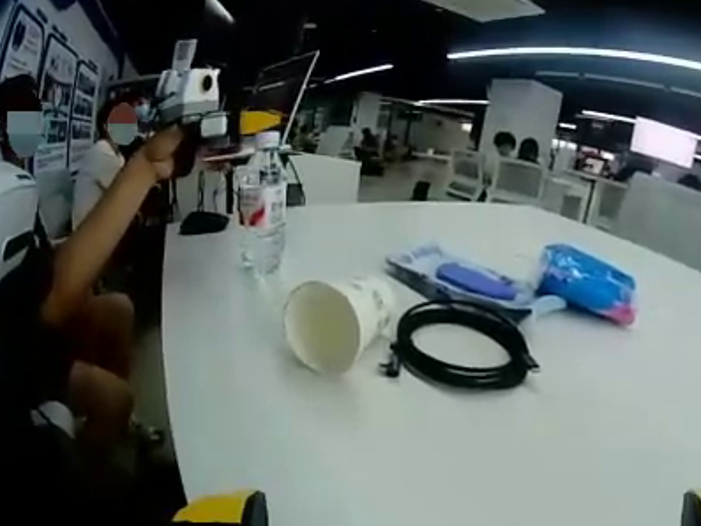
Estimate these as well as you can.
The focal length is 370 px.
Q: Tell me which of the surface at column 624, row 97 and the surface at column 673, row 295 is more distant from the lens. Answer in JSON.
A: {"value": "surface at column 624, row 97"}
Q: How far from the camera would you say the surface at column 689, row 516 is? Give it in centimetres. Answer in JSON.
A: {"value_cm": 5.3}
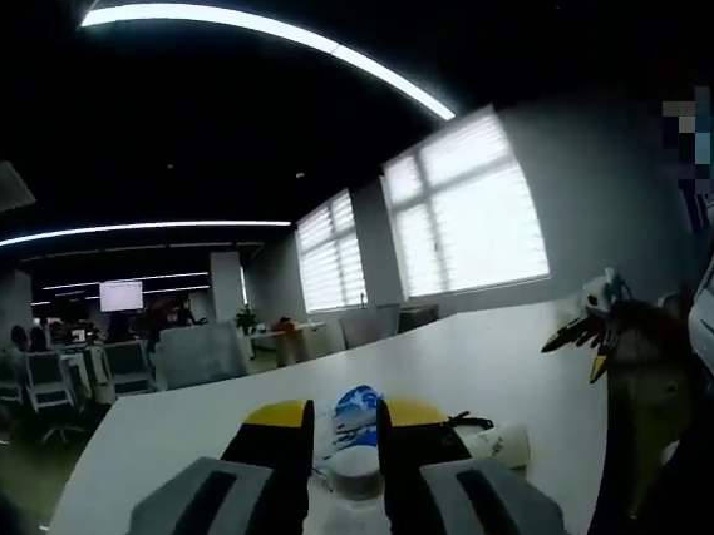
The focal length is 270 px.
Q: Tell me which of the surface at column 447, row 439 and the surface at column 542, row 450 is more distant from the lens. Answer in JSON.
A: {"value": "surface at column 542, row 450"}
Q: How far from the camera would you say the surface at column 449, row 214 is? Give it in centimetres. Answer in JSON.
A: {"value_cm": 270.0}
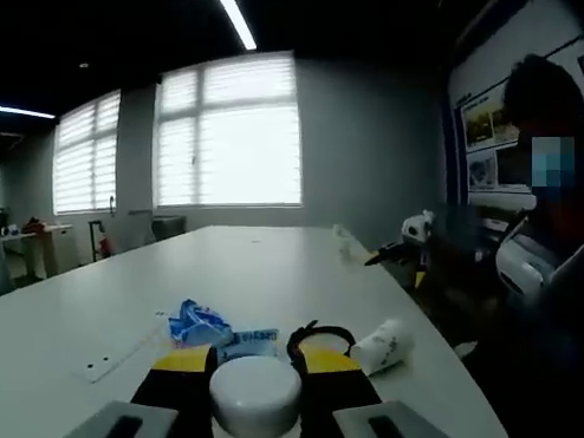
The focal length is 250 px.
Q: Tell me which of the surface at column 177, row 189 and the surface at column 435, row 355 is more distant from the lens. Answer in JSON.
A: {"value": "surface at column 177, row 189"}
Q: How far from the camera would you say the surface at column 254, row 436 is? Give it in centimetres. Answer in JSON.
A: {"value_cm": 6.8}
